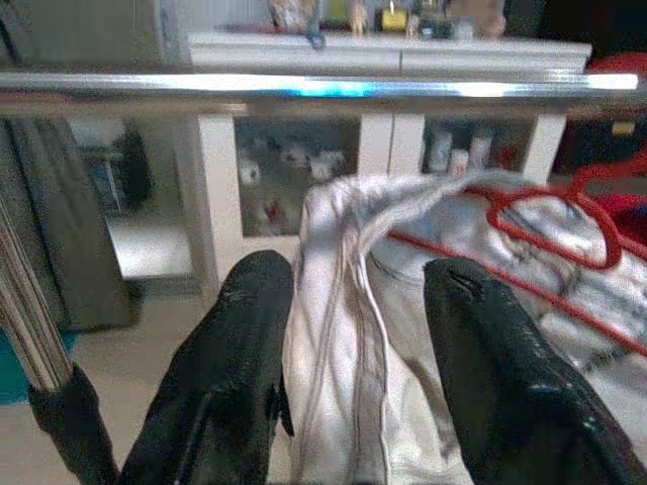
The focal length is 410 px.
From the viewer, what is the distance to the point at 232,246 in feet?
2.796

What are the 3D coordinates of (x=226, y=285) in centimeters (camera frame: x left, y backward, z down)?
(2.1, -8.5, 0.9)

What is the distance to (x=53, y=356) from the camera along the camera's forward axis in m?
0.233

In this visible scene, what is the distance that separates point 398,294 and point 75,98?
0.873ft

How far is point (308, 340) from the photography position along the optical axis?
300 mm

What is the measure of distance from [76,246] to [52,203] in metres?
0.118

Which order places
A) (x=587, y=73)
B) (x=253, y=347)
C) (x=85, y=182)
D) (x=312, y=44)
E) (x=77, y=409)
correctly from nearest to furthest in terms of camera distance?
(x=253, y=347)
(x=587, y=73)
(x=77, y=409)
(x=312, y=44)
(x=85, y=182)

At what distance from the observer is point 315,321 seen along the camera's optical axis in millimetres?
295

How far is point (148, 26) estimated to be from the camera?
1020 mm

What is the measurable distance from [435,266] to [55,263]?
3.833 feet

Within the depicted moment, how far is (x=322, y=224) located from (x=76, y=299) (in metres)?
1.055

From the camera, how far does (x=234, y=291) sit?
81 mm

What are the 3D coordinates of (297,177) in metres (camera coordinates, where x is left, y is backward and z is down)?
(0.071, -0.933, -0.151)

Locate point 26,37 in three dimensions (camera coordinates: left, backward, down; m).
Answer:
(0.632, -0.848, -0.431)

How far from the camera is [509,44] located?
789 mm

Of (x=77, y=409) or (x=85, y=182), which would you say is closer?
(x=77, y=409)

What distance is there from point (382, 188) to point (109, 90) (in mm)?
173

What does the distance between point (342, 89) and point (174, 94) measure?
6.7cm

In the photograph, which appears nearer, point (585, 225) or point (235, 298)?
point (235, 298)

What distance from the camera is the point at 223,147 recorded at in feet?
2.489

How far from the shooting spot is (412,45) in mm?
750

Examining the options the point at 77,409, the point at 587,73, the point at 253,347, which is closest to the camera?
the point at 253,347

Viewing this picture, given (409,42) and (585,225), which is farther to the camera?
(409,42)
